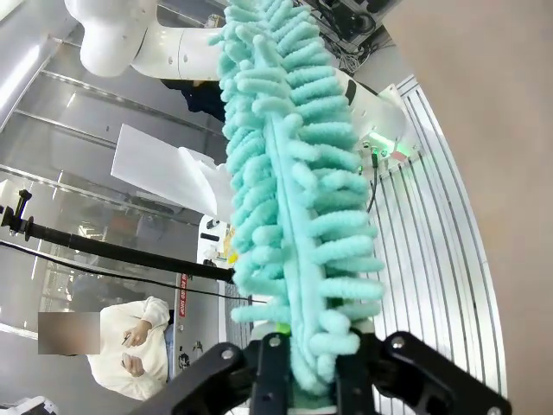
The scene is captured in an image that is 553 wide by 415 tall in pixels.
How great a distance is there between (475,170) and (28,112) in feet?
11.611

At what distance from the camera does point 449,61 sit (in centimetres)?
44.1

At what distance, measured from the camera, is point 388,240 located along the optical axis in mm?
657

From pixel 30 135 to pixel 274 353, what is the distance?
3.339 m

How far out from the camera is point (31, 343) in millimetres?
1785

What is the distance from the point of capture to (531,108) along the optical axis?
304 mm

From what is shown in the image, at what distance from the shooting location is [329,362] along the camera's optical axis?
0.305 feet

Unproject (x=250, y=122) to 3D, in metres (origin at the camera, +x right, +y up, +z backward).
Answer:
(-0.008, 0.038, -0.122)

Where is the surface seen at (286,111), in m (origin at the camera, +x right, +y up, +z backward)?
(0.006, 0.041, -0.118)

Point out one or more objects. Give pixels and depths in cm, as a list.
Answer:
- duster (294,173): 11.0 cm

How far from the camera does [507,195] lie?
13.14 inches

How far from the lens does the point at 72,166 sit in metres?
2.525

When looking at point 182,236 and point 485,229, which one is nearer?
point 485,229

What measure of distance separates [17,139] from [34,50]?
3.713 feet

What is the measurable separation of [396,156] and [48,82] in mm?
3574

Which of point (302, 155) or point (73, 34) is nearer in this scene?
point (302, 155)

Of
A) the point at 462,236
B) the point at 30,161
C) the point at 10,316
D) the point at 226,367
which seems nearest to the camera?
the point at 226,367

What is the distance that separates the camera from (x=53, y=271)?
2086 mm
